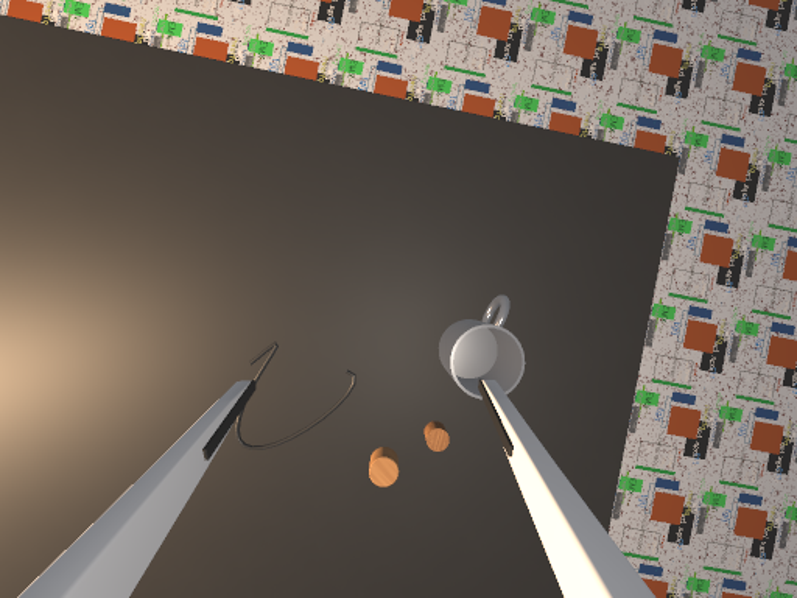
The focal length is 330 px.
**which direction should the robot hand go, and how much, to face the cylinder located at (436, 436) straight on**
Just 65 mm to the right and 197 mm down.

**which direction should the robot hand go, and how much, to face the cylinder located at (383, 466) straight on**
Just 1 mm to the right and 226 mm down.

**which direction should the robot hand go, and how much, to face the surface at (302, 495) straight on**
Just 103 mm to the left and 282 mm down.

**how far ahead of the gripper tips is the cylinder located at (383, 466) along its axis**
171 mm more.

**The mug, left of the hand or right of it?**
Pretty sure it's right.

**From the wrist camera, does the surface at (528, 290) show up left or right of the gripper?**
Right.

